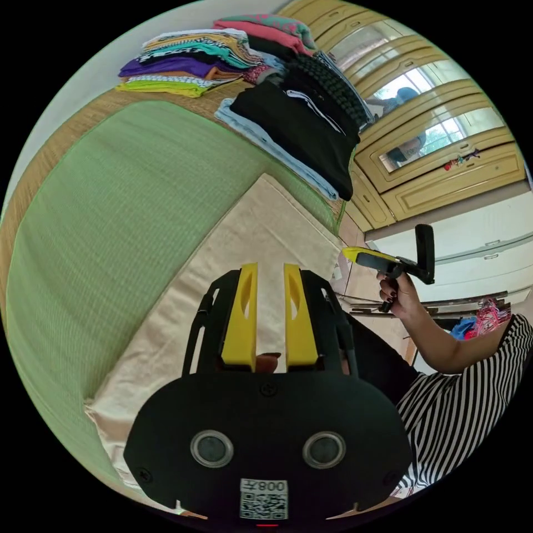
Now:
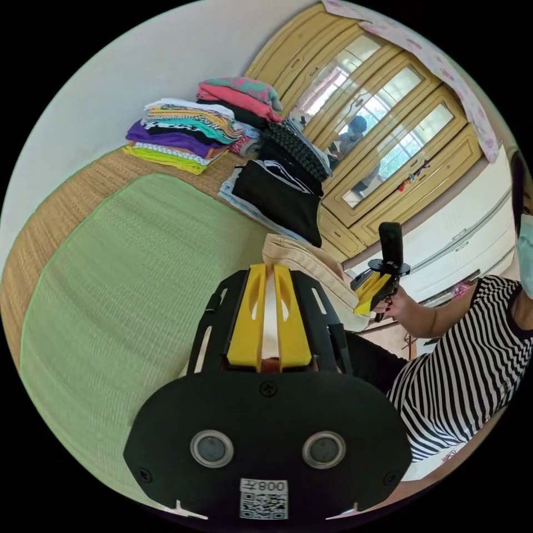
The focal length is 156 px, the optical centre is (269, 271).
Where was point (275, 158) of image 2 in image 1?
[302, 90]
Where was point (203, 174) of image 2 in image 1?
[202, 97]
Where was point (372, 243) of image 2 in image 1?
[403, 218]
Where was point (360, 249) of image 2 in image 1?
[388, 222]
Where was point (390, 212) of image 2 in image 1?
[431, 190]
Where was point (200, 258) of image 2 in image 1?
[165, 189]
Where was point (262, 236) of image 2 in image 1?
[268, 168]
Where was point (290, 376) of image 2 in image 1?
on the gripper
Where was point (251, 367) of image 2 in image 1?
on the gripper
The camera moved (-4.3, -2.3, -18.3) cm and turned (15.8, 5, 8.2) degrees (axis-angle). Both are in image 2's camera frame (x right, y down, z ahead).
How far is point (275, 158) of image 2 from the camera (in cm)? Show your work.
Same point in image 1: (302, 90)
Lens distortion: too large to triangulate
Estimated depth ≈ 80.5 cm
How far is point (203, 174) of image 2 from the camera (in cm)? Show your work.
Same point in image 1: (202, 97)
Lens distortion: too large to triangulate
Estimated depth ≈ 62.2 cm
